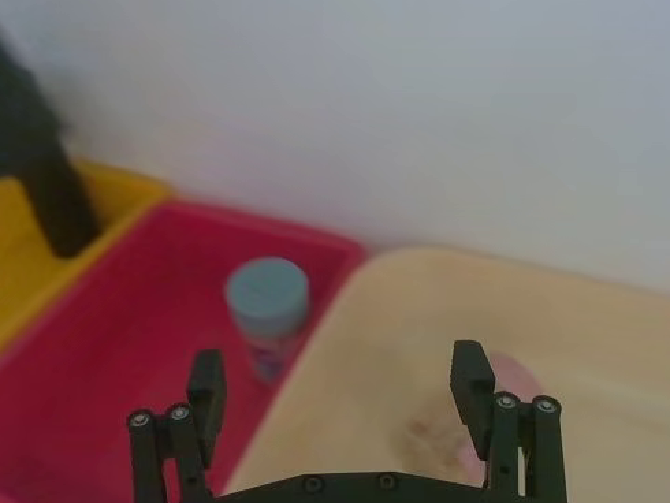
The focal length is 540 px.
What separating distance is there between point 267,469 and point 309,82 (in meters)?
0.224

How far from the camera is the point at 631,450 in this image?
0.311 meters

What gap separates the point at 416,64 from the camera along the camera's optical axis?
0.962ft

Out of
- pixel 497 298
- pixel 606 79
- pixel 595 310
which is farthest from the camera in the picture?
pixel 497 298

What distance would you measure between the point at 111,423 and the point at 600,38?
35.9 centimetres

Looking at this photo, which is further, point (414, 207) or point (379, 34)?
point (414, 207)

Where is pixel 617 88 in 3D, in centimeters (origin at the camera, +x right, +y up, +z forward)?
(13.2, 7.6, 25.5)

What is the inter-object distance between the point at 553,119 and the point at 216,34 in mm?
207

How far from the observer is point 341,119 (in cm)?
33.6

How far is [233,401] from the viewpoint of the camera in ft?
1.183

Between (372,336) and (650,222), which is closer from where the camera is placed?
(650,222)

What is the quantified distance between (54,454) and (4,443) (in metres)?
0.031

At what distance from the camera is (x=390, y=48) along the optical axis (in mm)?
294

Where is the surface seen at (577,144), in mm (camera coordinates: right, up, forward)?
(124, 55, 279)

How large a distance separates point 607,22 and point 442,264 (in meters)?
0.164

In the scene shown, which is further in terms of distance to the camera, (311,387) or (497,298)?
(497,298)

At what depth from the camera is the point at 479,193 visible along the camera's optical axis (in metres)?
0.324

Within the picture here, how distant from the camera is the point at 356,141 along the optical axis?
0.341 meters

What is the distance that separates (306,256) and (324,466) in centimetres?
14.2

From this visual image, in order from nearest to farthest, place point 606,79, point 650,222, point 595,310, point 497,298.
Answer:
point 606,79, point 650,222, point 595,310, point 497,298

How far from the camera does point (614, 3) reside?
0.775ft

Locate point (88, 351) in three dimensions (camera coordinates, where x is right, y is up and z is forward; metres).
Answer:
(-0.174, -0.071, 0.371)

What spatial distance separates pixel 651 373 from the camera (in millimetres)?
324
